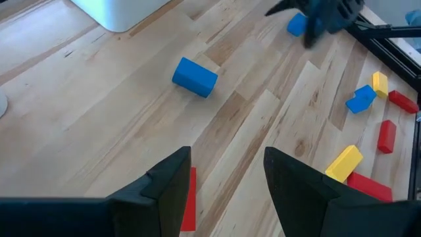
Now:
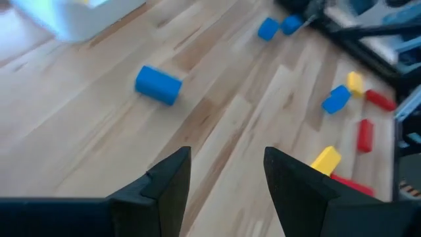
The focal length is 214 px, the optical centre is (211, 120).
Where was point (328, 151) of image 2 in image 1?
[350, 150]
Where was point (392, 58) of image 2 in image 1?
[417, 60]
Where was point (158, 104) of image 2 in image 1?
[193, 96]
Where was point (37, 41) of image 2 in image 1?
[82, 30]
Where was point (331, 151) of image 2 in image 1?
[352, 150]
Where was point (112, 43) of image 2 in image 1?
[150, 34]
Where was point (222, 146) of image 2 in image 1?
[251, 139]
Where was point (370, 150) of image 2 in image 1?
[390, 151]
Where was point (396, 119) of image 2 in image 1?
[418, 122]
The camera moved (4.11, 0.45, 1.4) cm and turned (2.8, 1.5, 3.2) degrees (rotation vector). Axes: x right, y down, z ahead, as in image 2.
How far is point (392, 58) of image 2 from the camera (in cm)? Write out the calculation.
Same point in image 1: (417, 60)
Lens distortion: small
With the camera's turn undone = (417, 60) rotated by (-2.8, -1.5, -3.2) degrees = (401, 62)
Shift in x = 401 − 392 = 9 px, too small to triangulate
Depth ≈ 64.7 cm
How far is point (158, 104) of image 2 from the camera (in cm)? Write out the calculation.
Same point in image 1: (193, 96)
Lens distortion: small
With the camera's turn undone = (193, 96) rotated by (-2.8, -1.5, -3.2) degrees = (186, 108)
Shift in x = 186 − 158 = 28 px
Pixels from centre = 186 − 211 = -25 px
Depth = (focal length × move right − pixels from centre × move ahead) ÷ shift = (214 × 4.11 − (-25) × 1.4) ÷ 28 = (879.54 − (-35)) ÷ 28 = 914.54 ÷ 28 = 32.7 cm
